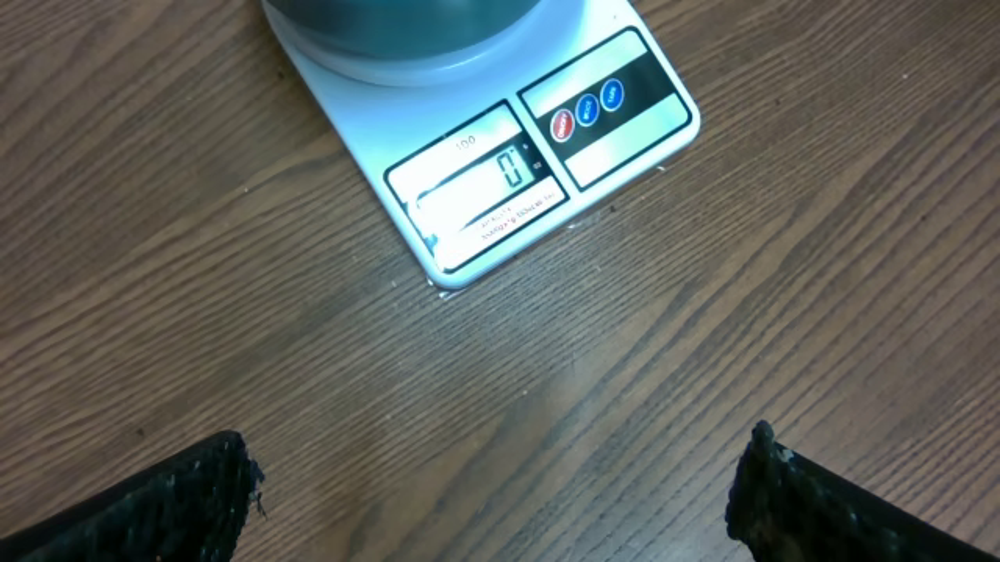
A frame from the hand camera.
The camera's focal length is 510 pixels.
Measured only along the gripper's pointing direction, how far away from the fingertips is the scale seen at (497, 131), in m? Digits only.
0.168
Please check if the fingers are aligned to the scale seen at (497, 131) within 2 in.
yes
